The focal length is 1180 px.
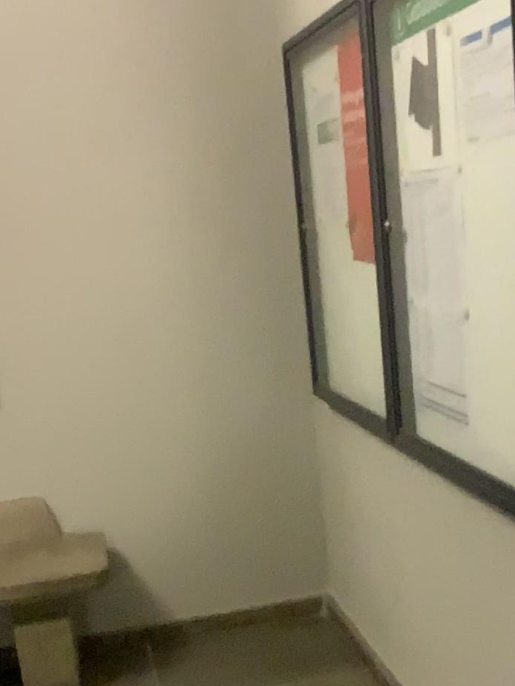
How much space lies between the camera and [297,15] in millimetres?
3706

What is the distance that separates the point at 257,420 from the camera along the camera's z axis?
4284mm

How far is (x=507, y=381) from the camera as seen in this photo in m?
2.37

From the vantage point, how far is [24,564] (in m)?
3.85

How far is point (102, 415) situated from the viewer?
13.7ft

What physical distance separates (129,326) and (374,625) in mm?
1346

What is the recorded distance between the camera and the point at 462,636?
9.29ft

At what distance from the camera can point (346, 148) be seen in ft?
11.8

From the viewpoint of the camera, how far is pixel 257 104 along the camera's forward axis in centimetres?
419

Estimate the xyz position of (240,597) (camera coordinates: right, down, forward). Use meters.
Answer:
(-0.06, 0.95, 4.36)

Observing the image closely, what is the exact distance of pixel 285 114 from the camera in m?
3.97

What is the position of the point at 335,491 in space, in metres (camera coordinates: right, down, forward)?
(0.27, 0.52, 4.10)

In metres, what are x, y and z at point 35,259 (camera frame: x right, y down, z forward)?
(-0.75, -0.28, 4.10)
